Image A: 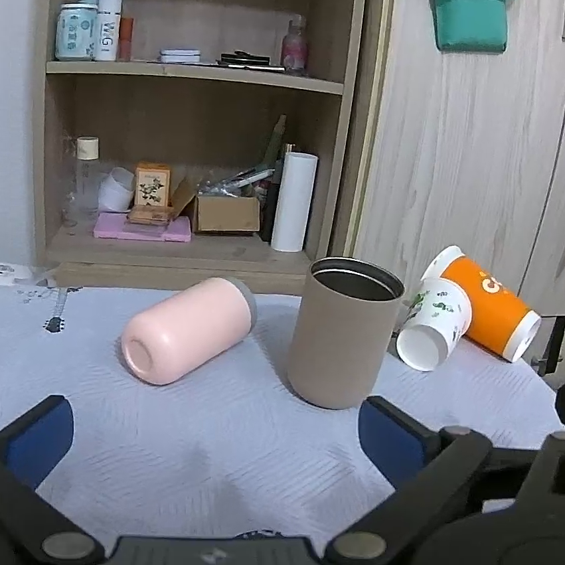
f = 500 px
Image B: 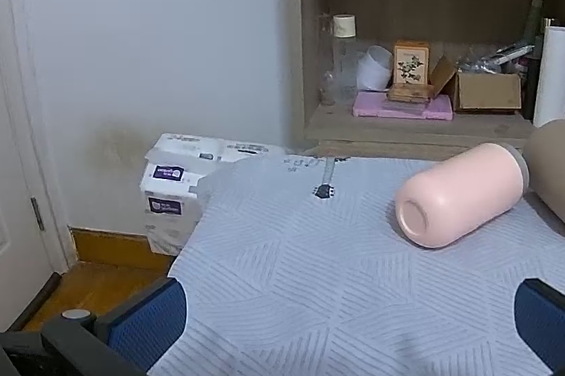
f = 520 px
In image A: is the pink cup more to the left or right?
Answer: left
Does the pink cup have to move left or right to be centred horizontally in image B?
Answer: left
